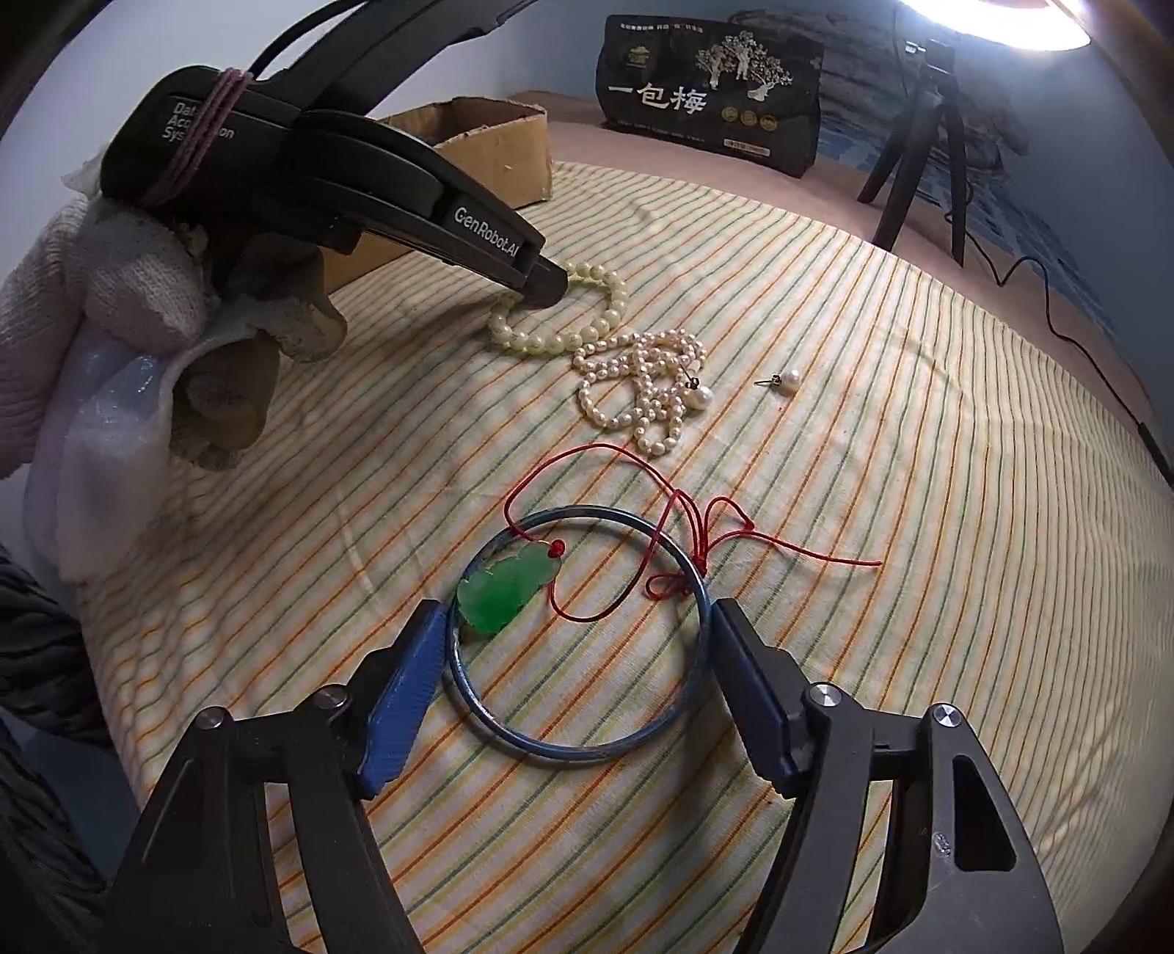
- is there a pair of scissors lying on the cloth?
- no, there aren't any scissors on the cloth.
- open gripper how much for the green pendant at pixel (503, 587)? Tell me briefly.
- I'd estimate 15mm.
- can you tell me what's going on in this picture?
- a gripper with blue pads is around a blue bangle on a striped cloth, with other jewelry nearby and a gloved hand holding a second gripper on the left.
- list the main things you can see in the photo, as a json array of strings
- ["blue bangle", "green pendant on a red cord", "beaded bracelet", "pearl necklace", "pearl earring", "striped cloth", "cardboard box", "black bag with white writing", "lit lamp", "black tripod", "black grippers", "gloved hand"]
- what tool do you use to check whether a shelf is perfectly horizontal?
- a spirit level
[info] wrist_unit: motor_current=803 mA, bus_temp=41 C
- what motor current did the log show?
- the log showed a motor current of 803 mA.
